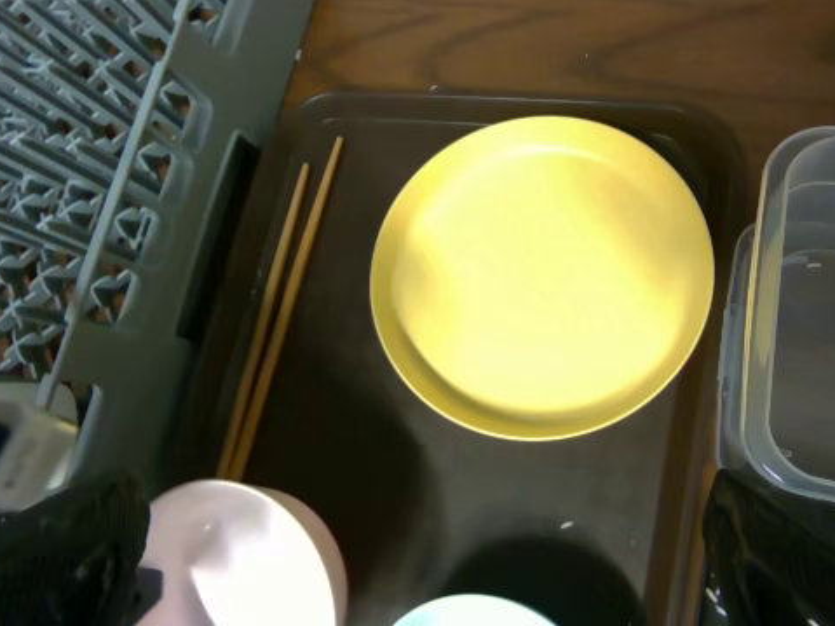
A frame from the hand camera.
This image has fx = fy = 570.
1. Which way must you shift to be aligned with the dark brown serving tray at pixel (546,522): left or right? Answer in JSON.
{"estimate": "right"}
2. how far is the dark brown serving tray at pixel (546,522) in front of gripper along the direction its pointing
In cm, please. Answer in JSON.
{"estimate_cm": 15}
